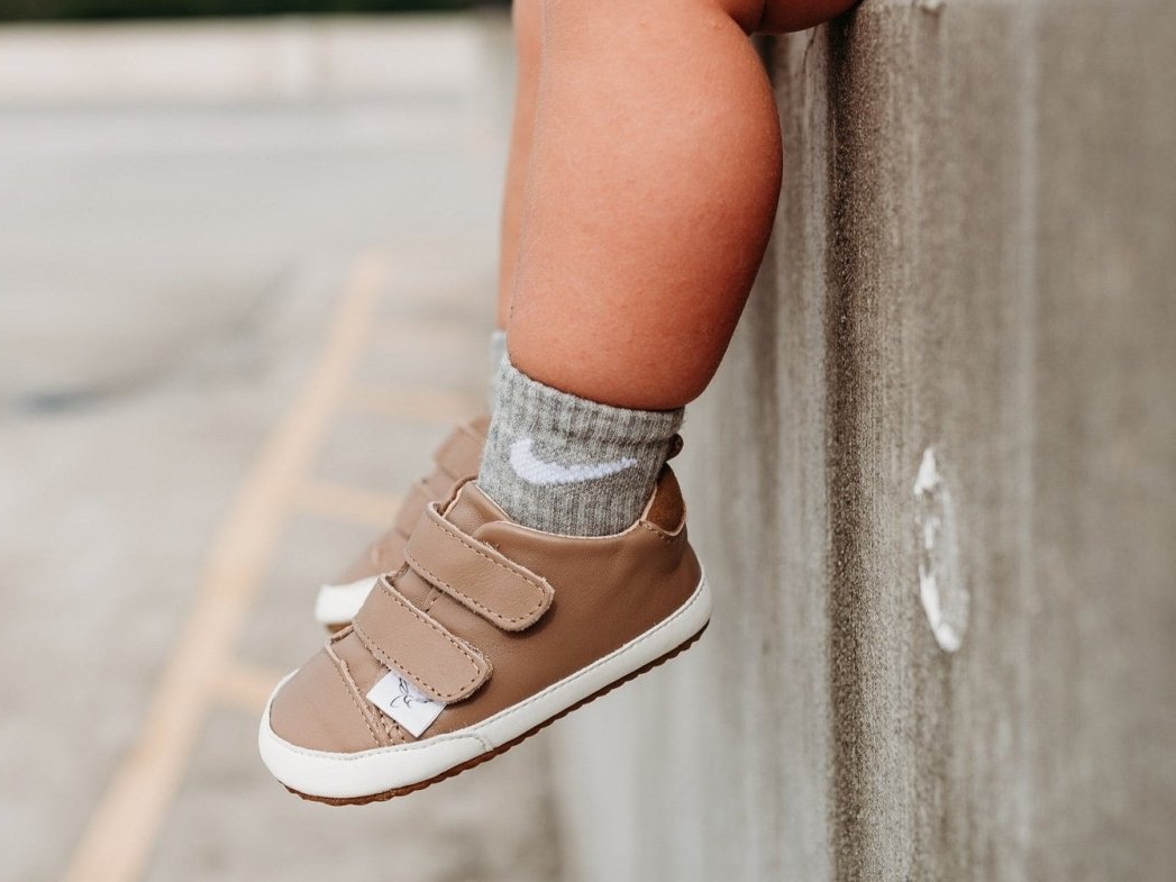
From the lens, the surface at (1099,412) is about 45 cm away.
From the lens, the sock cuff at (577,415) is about 60 cm away.
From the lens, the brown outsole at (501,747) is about 62 cm away.
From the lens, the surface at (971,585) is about 49 cm away.
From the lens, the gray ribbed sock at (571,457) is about 61 cm away.
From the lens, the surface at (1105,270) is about 44 cm away.
